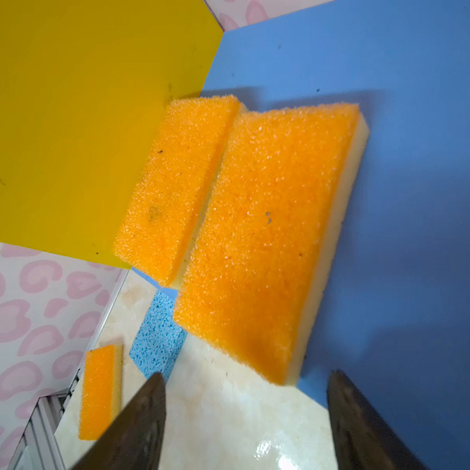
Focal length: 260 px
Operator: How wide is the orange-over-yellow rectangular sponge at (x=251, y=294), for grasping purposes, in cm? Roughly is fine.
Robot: about 7 cm
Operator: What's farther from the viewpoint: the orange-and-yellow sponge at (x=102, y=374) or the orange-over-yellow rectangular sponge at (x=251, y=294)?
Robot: the orange-and-yellow sponge
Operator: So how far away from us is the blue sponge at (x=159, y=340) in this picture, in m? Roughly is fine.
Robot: about 0.35 m
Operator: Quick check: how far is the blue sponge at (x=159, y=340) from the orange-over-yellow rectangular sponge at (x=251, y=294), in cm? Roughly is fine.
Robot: about 28 cm
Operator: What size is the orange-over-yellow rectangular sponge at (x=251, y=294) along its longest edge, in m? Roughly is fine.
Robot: about 0.11 m
